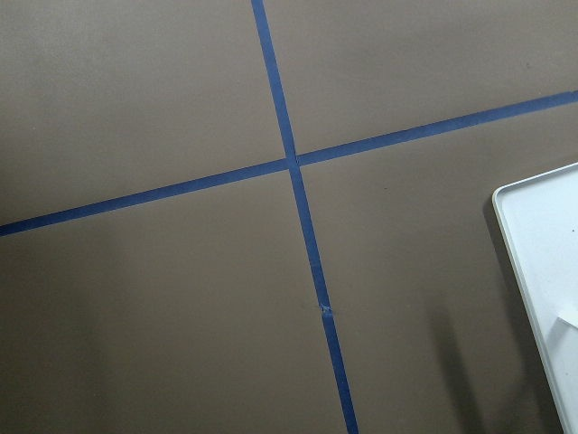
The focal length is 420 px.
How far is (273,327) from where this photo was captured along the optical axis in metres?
0.37

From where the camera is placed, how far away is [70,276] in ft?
1.28

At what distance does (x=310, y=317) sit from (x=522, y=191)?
20.6cm

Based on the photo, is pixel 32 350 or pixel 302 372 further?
pixel 32 350

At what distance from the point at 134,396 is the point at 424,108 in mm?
365

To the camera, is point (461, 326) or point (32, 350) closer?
point (461, 326)

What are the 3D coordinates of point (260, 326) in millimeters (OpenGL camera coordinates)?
(-26, -95, -373)

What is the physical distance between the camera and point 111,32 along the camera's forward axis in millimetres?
374

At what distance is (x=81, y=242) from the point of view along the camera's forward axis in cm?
38.7

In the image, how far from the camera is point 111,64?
0.38 meters

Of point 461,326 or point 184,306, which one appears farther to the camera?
point 184,306

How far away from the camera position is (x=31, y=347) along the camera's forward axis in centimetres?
39.8

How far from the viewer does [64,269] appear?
1.280ft

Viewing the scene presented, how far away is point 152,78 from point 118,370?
26.8 cm

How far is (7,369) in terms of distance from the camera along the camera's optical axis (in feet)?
1.32

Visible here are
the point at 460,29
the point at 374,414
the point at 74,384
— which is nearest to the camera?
the point at 460,29

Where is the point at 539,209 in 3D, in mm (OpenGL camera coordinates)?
(205, 8, -343)

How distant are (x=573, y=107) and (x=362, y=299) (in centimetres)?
23.1

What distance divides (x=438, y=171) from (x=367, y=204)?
0.213ft

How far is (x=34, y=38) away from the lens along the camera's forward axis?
15.03 inches

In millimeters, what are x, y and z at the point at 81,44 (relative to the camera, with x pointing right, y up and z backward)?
(-187, 157, -377)

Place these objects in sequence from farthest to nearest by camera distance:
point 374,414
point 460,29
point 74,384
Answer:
point 74,384 > point 374,414 > point 460,29

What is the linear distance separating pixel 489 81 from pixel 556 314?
0.652 feet
